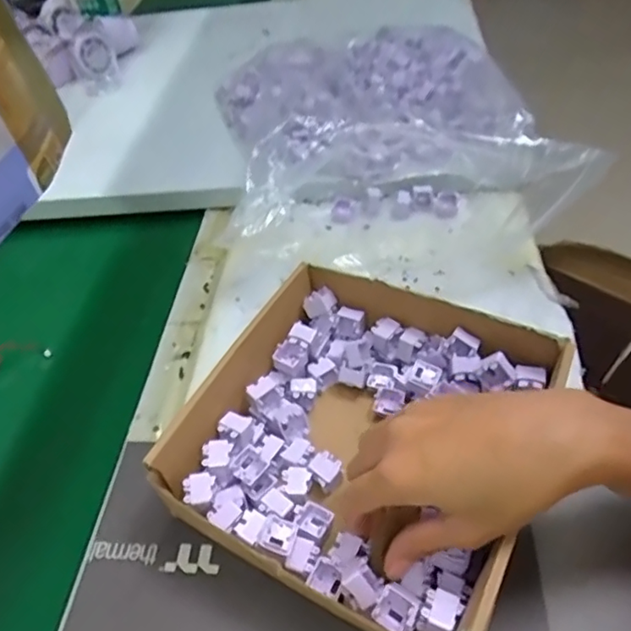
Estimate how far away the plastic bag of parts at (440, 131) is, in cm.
62.9
